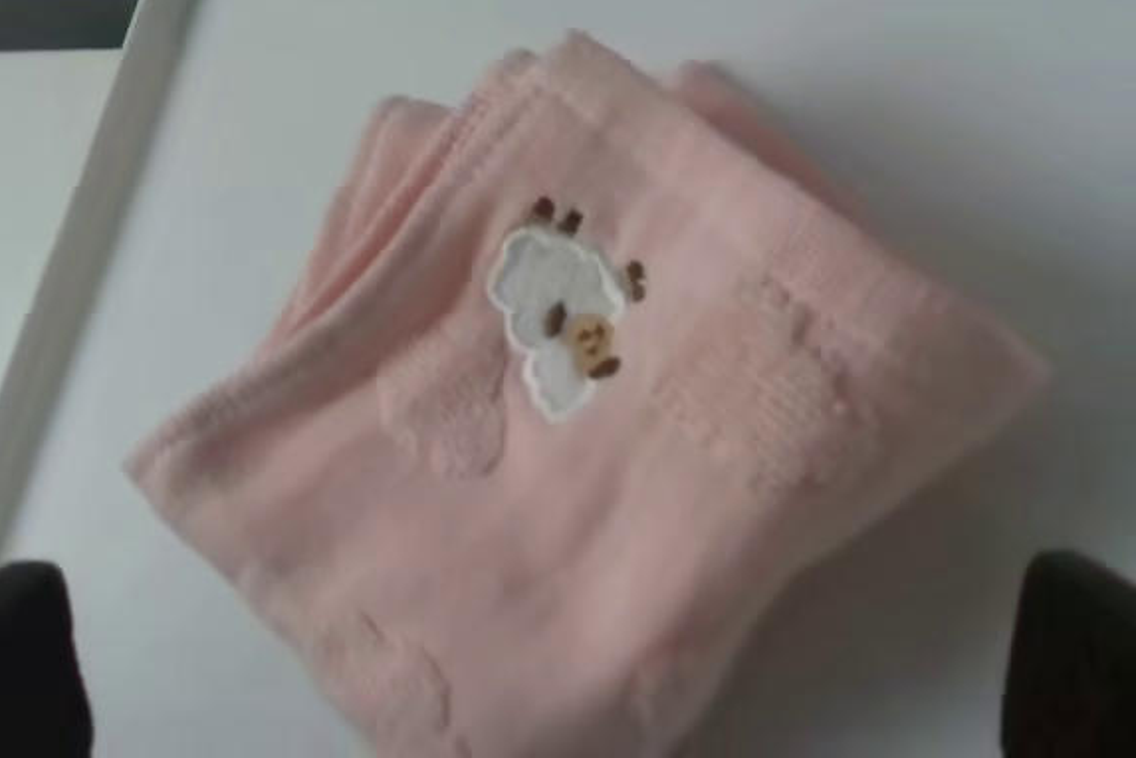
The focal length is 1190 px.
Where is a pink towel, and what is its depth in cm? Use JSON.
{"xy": [593, 370], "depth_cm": 20.5}
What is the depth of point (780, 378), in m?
0.184
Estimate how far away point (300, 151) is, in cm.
32.9
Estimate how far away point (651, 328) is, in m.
0.200
